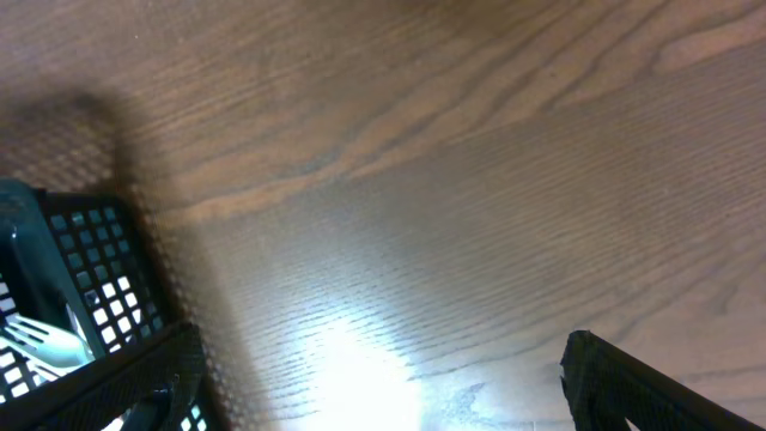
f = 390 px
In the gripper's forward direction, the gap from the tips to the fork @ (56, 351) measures 14.3cm.
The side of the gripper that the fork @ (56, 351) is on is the left.
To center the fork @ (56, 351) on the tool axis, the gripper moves 24.0cm to the left and 14.0cm down.
